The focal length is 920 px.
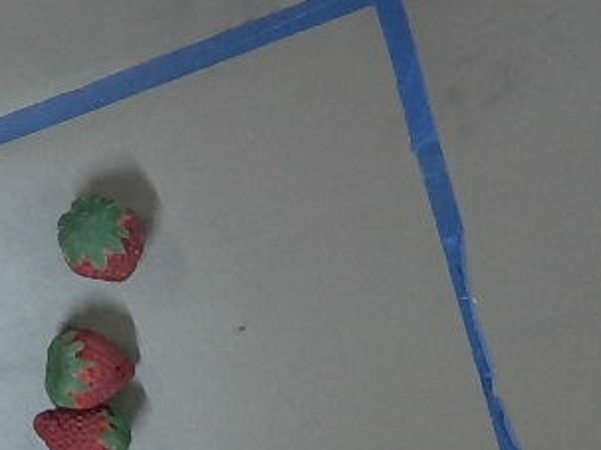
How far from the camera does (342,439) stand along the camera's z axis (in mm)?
398

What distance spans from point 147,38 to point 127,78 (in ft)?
0.054

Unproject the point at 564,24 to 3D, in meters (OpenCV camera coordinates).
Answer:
(0.098, -0.075, 0.369)

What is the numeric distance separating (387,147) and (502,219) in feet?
0.183

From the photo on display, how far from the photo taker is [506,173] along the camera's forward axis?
37.9 cm

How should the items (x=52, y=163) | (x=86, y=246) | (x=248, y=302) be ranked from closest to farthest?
(x=86, y=246) → (x=52, y=163) → (x=248, y=302)

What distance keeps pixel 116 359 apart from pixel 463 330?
145 mm

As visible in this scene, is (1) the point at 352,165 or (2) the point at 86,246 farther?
(1) the point at 352,165

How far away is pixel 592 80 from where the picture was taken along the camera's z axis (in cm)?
37.5

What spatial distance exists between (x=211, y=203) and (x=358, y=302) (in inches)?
2.90

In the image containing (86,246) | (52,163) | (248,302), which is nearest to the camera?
(86,246)

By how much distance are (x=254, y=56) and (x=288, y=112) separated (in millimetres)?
25

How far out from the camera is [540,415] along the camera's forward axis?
0.406 metres

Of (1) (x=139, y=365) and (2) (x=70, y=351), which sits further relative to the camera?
(1) (x=139, y=365)

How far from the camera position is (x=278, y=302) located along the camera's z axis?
14.97 inches

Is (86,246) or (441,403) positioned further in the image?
(441,403)

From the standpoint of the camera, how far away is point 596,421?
410mm

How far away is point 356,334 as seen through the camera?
387 millimetres

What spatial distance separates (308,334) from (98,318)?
8.8cm

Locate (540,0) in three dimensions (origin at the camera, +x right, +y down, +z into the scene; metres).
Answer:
(0.088, -0.083, 0.366)

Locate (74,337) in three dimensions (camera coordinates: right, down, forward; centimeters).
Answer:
(-8.8, 4.4, 35.2)

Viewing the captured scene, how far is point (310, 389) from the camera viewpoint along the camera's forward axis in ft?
1.281

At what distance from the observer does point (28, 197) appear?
0.357 m
